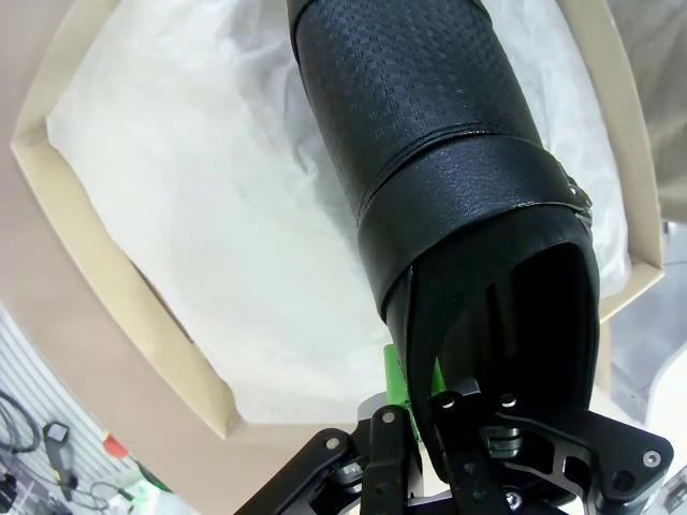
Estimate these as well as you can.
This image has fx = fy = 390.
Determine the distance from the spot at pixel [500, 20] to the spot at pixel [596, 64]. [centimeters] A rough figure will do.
Around 8 centimeters
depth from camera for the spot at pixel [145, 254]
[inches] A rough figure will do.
Around 11 inches
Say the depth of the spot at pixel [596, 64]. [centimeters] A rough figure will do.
Around 20 centimeters
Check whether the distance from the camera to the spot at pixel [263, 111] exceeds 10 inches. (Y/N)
N
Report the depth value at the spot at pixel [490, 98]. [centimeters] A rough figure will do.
Around 10 centimeters
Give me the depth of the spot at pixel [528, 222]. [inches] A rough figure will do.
Around 3 inches
